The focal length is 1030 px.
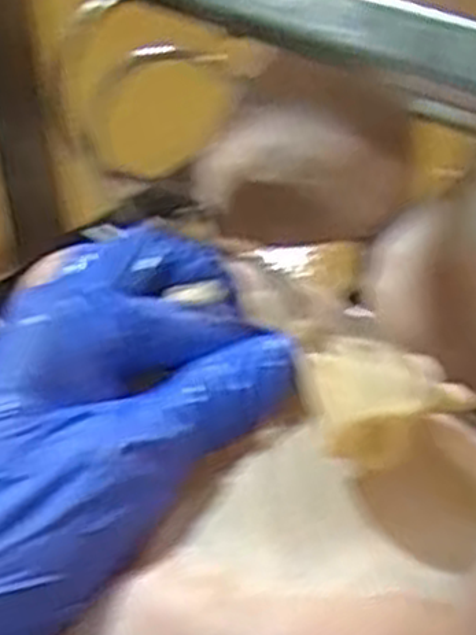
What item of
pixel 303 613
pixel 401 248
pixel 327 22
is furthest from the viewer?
pixel 401 248

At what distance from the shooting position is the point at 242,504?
0.263 meters

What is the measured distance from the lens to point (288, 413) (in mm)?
275

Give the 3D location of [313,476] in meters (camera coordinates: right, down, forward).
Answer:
(0.019, 0.041, 0.264)

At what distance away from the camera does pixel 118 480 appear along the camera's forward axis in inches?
9.85

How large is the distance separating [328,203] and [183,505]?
36.5 centimetres

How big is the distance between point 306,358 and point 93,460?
0.060m

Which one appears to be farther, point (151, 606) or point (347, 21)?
point (347, 21)

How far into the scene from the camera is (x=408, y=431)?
255mm

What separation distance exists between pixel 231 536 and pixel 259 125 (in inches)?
15.02

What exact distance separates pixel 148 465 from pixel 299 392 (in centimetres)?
4.5

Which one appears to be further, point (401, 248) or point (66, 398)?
point (401, 248)

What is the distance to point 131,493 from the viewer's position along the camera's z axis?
251mm

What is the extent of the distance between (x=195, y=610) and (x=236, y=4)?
10.30 inches

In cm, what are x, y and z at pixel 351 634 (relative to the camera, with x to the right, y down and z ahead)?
(2.6, 7.3, 23.9)

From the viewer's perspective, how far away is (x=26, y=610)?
25.2 centimetres

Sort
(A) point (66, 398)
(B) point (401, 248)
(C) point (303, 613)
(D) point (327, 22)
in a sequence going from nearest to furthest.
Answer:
(C) point (303, 613) < (A) point (66, 398) < (D) point (327, 22) < (B) point (401, 248)

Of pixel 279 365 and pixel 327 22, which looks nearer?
pixel 279 365

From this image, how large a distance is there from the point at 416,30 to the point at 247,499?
0.661 feet

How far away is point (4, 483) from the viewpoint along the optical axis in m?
0.251

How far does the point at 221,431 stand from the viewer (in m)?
0.272

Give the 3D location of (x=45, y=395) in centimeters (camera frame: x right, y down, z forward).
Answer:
(-4.8, 2.0, 26.4)

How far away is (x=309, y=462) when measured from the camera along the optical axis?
0.876ft
